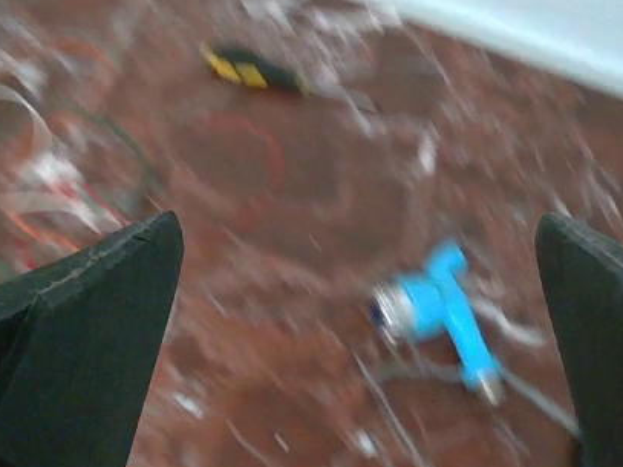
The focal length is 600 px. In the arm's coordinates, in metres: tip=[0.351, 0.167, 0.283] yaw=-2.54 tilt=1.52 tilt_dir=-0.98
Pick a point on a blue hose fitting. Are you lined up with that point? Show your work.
Blue hose fitting: at (421, 306)
Spot straight below the gripper: (273, 445)
Error right in the picture ~ 0.087 m
Error up in the picture ~ 0.079 m
Picture right, in the arm's axes = (cos(yaw), sin(yaw)) = (cos(-2.54), sin(-2.54)) = (-0.824, -0.566)
Picture up, in the arm's axes = (-sin(yaw), cos(yaw)) = (0.566, -0.824)
Move = error right * picture right + error up * picture up = 0.087 * (-0.824, -0.566) + 0.079 * (0.566, -0.824) = (-0.027, -0.114) m
New position = tip + move = (0.351, 0.167) + (-0.027, -0.114) = (0.324, 0.053) m
Length of the move = sqrt((-0.027)**2 + (-0.114)**2) = 0.117 m
Lined up (within 0.02 m)? 0.117 >= 0.02, so no
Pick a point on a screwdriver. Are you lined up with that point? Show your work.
Screwdriver: at (233, 63)
Spot straight below the gripper: (273, 445)
Error right in the picture ~ -0.059 m
Error up in the picture ~ 0.281 m
Picture right, in the arm's axes = (cos(yaw), sin(yaw)) = (cos(-2.54), sin(-2.54)) = (-0.824, -0.566)
Picture up, in the arm's axes = (-sin(yaw), cos(yaw)) = (0.566, -0.824)
Move = error right * picture right + error up * picture up = -0.059 * (-0.824, -0.566) + 0.281 * (0.566, -0.824) = (0.208, -0.198) m
New position = tip + move = (0.351, 0.167) + (0.208, -0.198) = (0.559, -0.031) m
Length of the move = sqrt(0.208**2 + (-0.198)**2) = 0.287 m
Lined up (within 0.02 m)? 0.287 >= 0.02, so no
